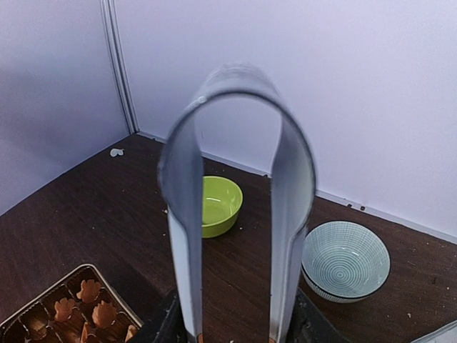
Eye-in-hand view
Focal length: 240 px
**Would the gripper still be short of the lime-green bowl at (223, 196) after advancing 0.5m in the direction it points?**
nope

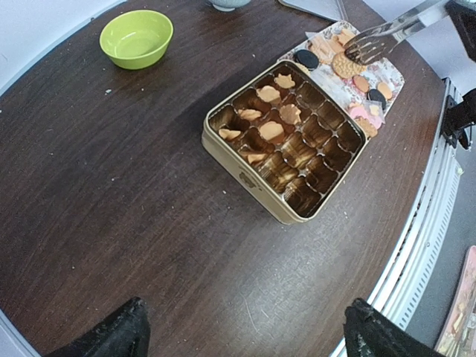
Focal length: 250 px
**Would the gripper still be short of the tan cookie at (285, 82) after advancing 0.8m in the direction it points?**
nope

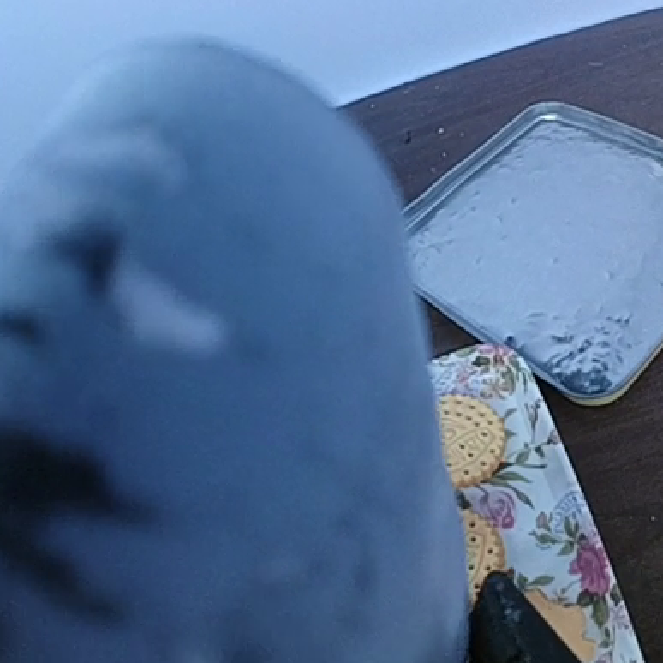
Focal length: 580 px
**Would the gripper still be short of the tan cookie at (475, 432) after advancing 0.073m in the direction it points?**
yep

